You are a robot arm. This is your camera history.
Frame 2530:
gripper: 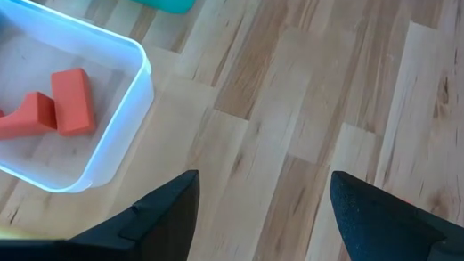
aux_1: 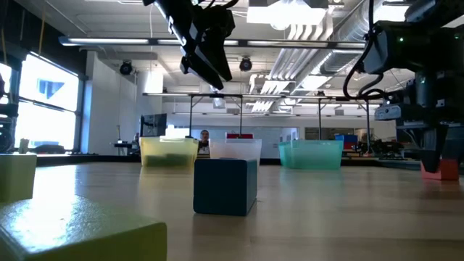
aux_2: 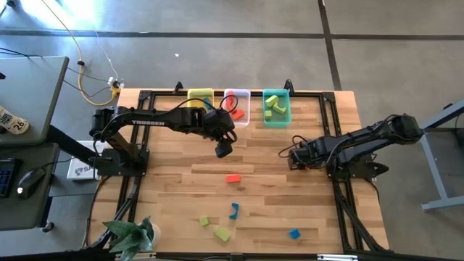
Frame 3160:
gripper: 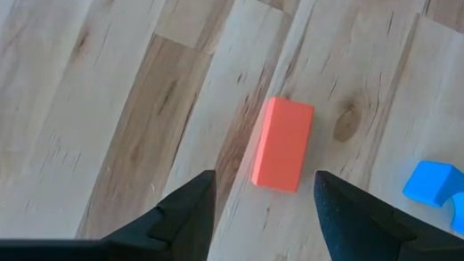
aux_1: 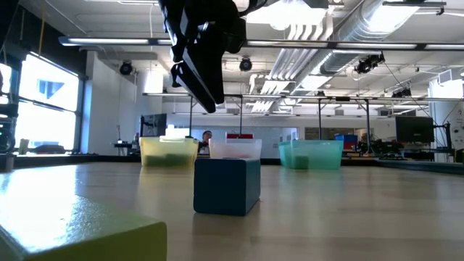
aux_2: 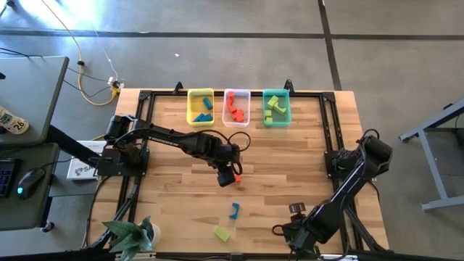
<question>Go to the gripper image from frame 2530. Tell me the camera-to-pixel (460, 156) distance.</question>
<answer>0.270 m</answer>
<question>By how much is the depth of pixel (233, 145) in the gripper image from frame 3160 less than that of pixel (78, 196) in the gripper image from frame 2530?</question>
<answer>0.059 m</answer>
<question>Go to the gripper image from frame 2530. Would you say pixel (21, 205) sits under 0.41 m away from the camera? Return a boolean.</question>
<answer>true</answer>
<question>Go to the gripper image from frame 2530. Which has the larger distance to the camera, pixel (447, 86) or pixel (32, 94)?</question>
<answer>pixel (447, 86)</answer>
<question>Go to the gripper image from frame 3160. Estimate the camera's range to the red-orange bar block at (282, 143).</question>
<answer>0.190 m</answer>
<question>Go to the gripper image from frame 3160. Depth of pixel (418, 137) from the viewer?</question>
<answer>0.213 m</answer>
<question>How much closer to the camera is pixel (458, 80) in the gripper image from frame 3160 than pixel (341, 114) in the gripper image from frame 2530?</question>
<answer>0.066 m</answer>
